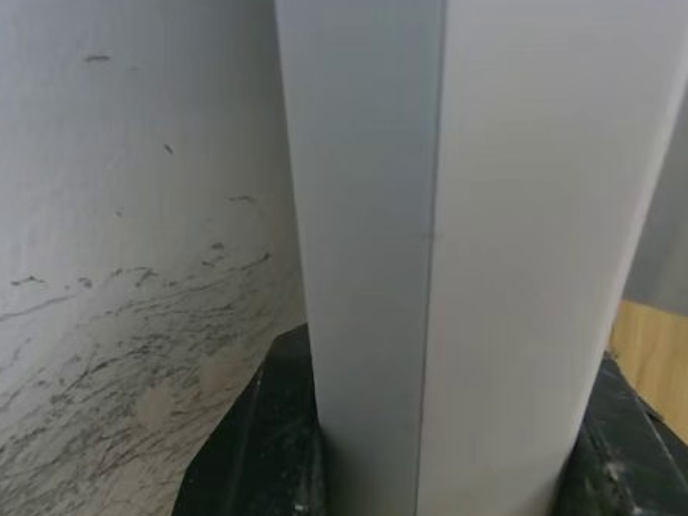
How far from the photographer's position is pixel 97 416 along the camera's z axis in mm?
92

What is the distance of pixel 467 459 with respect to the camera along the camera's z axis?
0.062 m

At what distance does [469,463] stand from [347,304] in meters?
0.022

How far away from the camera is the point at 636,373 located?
1.607 feet

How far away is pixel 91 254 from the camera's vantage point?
82 mm

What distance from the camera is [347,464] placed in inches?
2.63

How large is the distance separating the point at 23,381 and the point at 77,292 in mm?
13

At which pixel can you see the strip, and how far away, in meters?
[493,232], 0.051 meters

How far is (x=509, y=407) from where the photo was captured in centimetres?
5.9

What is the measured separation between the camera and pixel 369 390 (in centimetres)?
6.0

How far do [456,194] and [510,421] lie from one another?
0.082 feet

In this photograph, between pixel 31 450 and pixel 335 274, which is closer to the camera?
pixel 335 274

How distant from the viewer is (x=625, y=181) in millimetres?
51

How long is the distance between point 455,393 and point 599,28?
3.4 cm

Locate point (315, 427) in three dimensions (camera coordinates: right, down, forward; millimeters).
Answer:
(-3, 18, 65)

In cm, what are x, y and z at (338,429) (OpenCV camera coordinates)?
(-0.1, 1.9, 6.5)

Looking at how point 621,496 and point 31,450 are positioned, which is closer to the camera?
point 621,496
